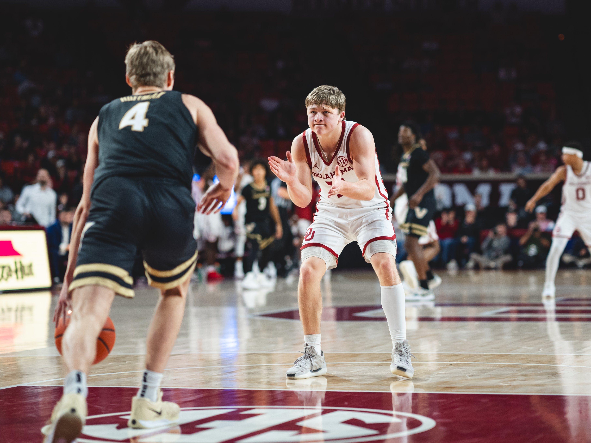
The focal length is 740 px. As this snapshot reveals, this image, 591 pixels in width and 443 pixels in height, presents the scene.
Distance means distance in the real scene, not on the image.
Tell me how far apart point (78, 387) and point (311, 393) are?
1.45 m

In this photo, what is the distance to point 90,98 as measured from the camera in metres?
20.7

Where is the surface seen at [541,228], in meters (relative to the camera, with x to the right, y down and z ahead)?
(5.59, 0.15, 16.72)

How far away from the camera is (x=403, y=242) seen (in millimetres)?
16620

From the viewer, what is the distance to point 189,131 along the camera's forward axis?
10.5ft

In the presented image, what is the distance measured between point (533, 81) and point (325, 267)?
2042 cm

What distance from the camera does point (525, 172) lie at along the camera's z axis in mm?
18800

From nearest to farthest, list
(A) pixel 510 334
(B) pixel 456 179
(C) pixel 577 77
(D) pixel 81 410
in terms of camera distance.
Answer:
1. (D) pixel 81 410
2. (A) pixel 510 334
3. (B) pixel 456 179
4. (C) pixel 577 77

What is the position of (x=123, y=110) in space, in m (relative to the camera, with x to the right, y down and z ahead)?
(-0.76, -0.49, 3.24)

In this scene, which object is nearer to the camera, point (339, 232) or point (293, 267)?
point (339, 232)

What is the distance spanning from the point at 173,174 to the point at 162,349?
30.1 inches

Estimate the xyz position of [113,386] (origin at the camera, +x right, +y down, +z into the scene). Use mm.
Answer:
(-1025, 932, 4151)

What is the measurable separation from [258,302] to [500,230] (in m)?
8.67

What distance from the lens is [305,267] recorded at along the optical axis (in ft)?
14.9

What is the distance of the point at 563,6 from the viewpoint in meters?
24.3

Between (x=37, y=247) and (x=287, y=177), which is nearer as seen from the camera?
(x=287, y=177)

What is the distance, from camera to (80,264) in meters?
3.00

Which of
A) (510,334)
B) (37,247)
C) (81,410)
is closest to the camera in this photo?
(81,410)

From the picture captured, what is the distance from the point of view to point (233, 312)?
8392 mm

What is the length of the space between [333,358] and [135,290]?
25.3 ft

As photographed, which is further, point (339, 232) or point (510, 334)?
point (510, 334)

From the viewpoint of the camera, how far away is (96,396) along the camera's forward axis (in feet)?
12.7

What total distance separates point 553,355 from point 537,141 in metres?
17.1
